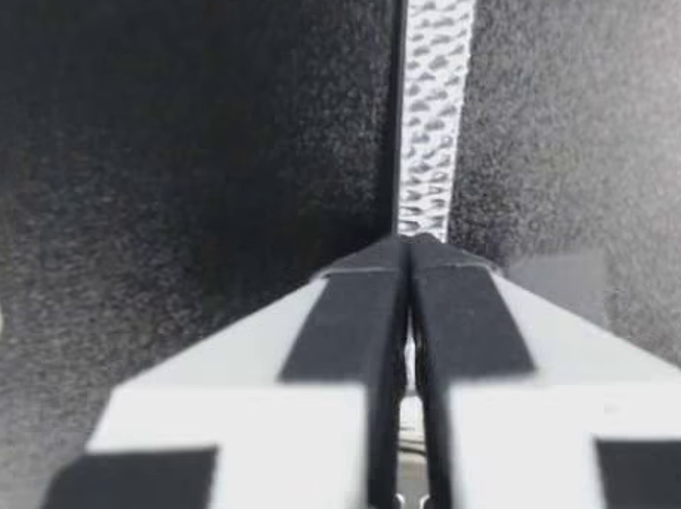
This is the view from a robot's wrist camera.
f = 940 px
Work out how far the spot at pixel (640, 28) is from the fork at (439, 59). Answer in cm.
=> About 3.7 cm apart.
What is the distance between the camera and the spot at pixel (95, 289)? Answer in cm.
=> Looks like 17.4 cm.
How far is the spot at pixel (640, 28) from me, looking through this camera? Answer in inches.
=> The depth is 6.5 in.
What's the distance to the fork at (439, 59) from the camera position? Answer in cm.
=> I'd estimate 16.3 cm.
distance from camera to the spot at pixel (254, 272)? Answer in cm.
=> 17.4 cm, roughly.
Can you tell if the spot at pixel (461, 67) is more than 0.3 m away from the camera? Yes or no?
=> No.
